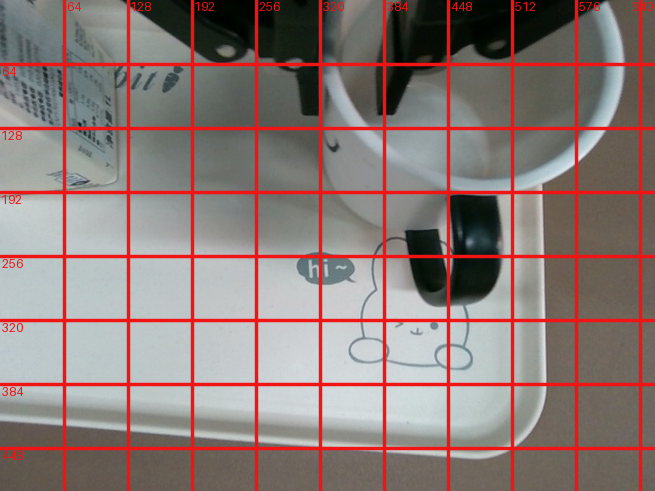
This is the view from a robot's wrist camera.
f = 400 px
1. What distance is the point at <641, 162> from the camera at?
~210 millimeters
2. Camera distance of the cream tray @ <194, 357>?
~186 millimeters
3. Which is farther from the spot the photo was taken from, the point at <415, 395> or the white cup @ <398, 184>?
The point at <415, 395>
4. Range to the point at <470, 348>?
~189 millimeters
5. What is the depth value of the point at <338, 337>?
~189 millimeters
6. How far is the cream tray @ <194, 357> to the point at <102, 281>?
~58 millimeters
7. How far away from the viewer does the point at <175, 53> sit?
~213 millimeters
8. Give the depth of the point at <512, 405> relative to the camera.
~184 millimeters
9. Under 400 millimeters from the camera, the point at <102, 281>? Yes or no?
Yes
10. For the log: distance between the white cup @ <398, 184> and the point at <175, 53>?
~160 millimeters
